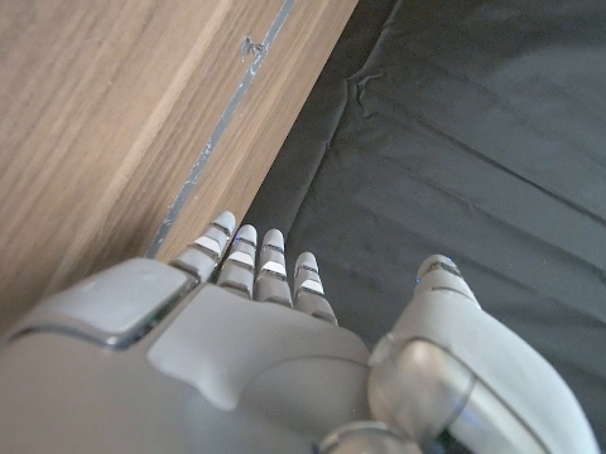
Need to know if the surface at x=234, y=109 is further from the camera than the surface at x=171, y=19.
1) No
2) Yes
2) Yes
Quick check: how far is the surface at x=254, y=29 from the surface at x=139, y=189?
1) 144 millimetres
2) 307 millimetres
1) 144 millimetres
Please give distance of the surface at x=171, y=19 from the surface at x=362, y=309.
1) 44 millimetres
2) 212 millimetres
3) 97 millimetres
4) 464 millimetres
4) 464 millimetres
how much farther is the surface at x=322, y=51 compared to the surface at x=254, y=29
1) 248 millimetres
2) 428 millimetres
1) 248 millimetres
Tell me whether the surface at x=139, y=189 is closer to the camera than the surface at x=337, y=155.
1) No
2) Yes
2) Yes
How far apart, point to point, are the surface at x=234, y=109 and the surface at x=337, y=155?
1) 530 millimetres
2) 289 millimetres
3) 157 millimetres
2) 289 millimetres
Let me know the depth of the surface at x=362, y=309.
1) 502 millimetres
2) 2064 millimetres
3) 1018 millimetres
1) 502 millimetres
